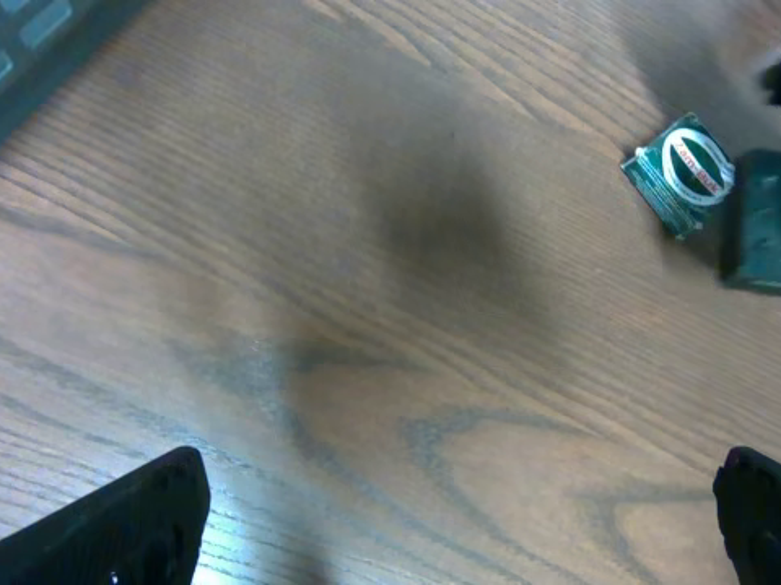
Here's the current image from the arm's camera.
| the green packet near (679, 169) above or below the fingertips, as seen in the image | above |
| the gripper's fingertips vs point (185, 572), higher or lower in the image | higher |
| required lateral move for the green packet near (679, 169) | right |
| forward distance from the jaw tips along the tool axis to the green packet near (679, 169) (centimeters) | 27 |
